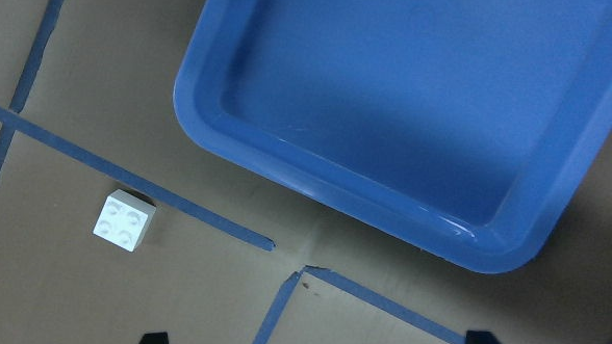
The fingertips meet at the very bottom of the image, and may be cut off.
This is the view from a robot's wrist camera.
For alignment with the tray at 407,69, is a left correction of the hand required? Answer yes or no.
no

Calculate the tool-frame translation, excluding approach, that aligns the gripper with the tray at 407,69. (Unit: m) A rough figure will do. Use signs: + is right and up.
0.07, 0.10

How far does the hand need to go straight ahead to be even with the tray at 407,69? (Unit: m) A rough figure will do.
0.19

